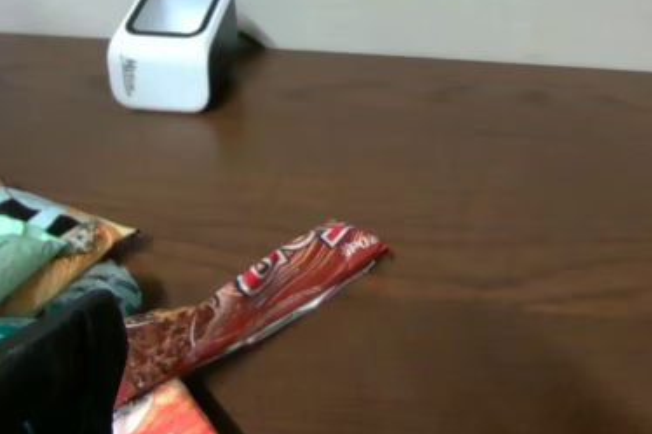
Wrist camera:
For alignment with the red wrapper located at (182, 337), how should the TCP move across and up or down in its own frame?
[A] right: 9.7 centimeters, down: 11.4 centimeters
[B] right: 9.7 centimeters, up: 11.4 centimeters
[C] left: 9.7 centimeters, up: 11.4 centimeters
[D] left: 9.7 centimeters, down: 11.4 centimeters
D

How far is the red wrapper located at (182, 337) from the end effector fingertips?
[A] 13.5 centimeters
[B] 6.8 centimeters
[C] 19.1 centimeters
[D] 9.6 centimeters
C

